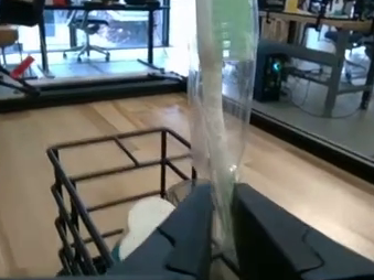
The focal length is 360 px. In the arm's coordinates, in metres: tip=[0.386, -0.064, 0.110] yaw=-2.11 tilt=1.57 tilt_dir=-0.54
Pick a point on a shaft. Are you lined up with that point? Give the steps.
Shaft: at (224, 184)
Spot straight below the gripper: (228, 202)
Error right in the picture ≈ -0.002 m
Error up in the picture ≈ -0.008 m, after correcting for the viewing angle (in raw pixels, the point is above the landing spot)
Picture right, in the arm's axes = (cos(yaw), sin(yaw)) = (cos(-2.11), sin(-2.11)) = (-0.513, -0.858)
Picture up, in the arm's axes = (-sin(yaw), cos(yaw)) = (0.858, -0.513)
Move = error right * picture right + error up * picture up = -0.002 * (-0.513, -0.858) + (-0.008) * (0.858, -0.513) = (-0.006, 0.006) m
New position = tip + move = (0.386, -0.064) + (-0.006, 0.006) = (0.380, -0.058) m
Distance to move = sqrt((-0.006)^2 + 0.006^2) = 0.008 m
Lined up (within 0.02 m)? 0.008 < 0.02, so yes
